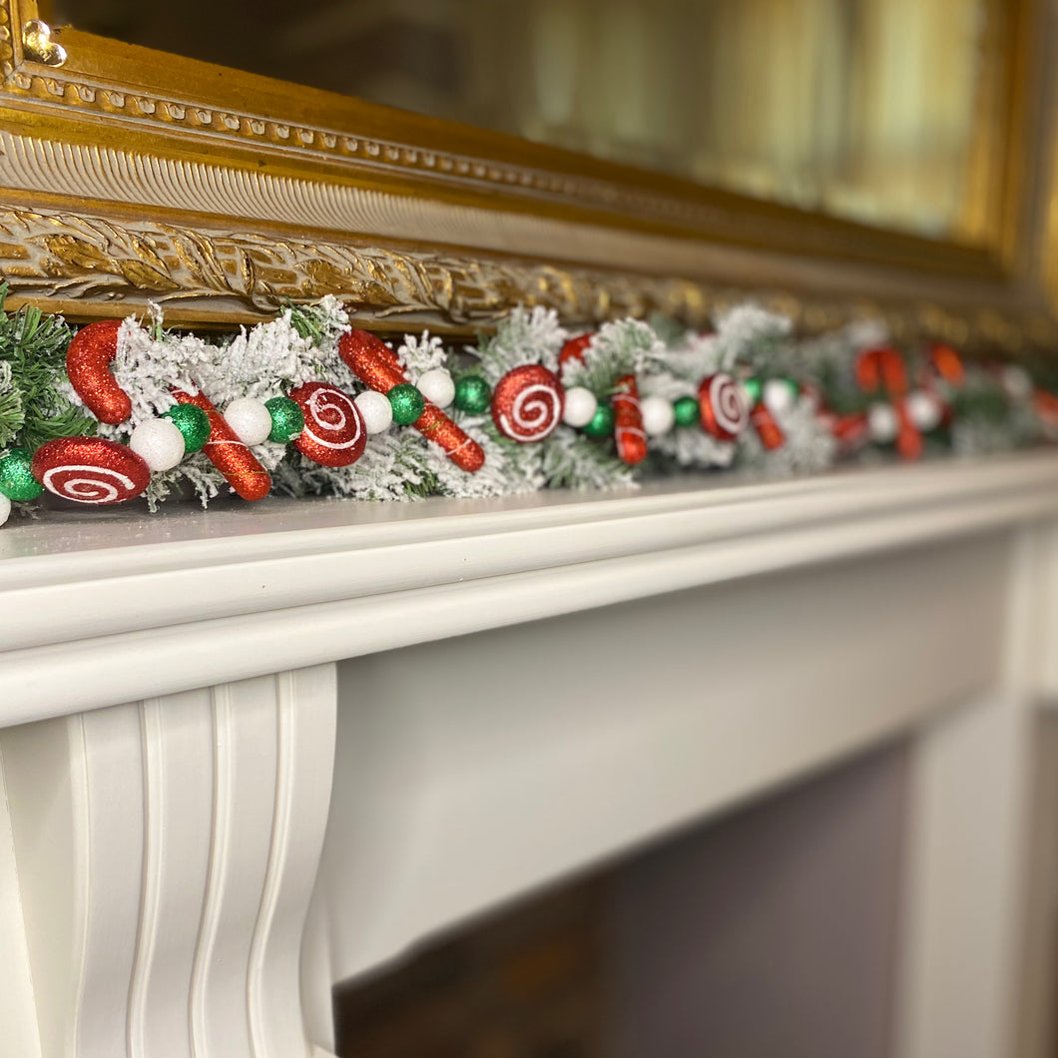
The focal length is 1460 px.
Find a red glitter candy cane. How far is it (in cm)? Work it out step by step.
Location: (393, 374)
Endpoints: (342, 334), (480, 468)
Span in the image = sqrt((480 - 342)^2 + (468 - 334)^2) = 192 px
Real span ≈ 10.8 cm
Depth = focal length * real span / span in the image = 1460 * 10.8 / 192 = 82.1 cm
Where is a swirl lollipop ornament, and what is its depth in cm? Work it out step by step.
Location: (329, 425)
Endpoints: (307, 382), (348, 465)
Span in the image = sqrt((348 - 307)^2 + (465 - 382)^2) = 93 px
Real span ≈ 5.0 cm
Depth = focal length * real span / span in the image = 1460 * 5.0 / 93 = 78.5 cm
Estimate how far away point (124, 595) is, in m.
0.635
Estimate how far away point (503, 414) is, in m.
0.848
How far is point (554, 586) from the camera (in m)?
0.777
